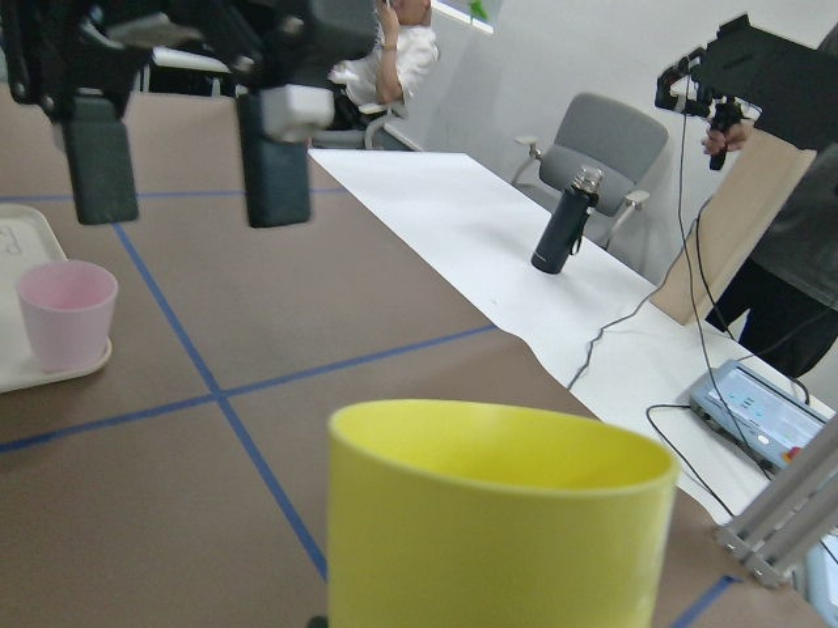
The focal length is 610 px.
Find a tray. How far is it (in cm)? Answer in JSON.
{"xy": [28, 238], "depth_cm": 68.9}
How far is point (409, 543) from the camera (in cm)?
9.4
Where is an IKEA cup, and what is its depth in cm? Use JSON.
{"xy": [485, 516], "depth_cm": 9.1}
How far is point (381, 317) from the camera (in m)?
0.774
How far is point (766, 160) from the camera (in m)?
1.103
